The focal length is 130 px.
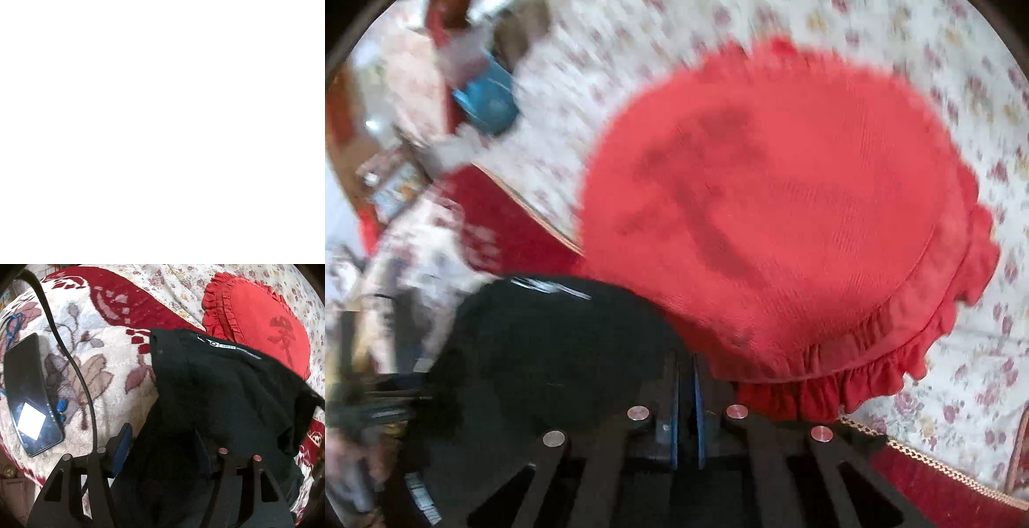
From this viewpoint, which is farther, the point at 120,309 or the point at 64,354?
the point at 120,309

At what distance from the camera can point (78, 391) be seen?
0.136 metres

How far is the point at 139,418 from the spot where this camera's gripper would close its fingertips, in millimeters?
26

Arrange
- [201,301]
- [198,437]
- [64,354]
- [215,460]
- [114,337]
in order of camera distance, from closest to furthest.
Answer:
1. [215,460]
2. [198,437]
3. [64,354]
4. [114,337]
5. [201,301]

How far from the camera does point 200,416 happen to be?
121 millimetres

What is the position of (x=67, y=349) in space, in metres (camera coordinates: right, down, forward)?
(-0.147, -0.076, 0.146)

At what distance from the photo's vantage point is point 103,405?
13.2 cm

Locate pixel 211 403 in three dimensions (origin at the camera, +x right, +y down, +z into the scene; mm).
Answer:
(55, 7, 128)

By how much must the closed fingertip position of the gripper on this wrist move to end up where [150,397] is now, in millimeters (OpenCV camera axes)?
(-12, -35, 20)

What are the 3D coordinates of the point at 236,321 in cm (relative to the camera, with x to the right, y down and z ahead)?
(15.7, -15.8, 18.8)

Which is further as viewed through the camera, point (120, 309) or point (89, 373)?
point (120, 309)

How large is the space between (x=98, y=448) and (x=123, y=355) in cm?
13.7

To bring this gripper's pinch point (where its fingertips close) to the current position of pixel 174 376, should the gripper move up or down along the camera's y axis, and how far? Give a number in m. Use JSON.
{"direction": "up", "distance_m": 0.056}

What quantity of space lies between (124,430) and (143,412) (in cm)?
4.4

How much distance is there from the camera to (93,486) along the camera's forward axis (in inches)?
1.76

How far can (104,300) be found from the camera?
0.165m

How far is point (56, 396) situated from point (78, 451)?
0.080 m

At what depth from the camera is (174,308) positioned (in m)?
0.268

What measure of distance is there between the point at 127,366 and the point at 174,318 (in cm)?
17.2

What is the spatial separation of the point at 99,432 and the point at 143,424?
0.050 metres

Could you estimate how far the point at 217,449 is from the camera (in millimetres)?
75

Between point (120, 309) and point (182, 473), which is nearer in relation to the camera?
point (182, 473)

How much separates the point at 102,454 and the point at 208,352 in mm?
173

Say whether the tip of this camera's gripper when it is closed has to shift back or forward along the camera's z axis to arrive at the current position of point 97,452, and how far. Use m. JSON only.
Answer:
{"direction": "back", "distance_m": 0.060}

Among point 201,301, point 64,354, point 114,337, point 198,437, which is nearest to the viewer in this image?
point 198,437

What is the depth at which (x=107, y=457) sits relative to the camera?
69 mm

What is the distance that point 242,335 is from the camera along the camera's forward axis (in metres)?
0.193
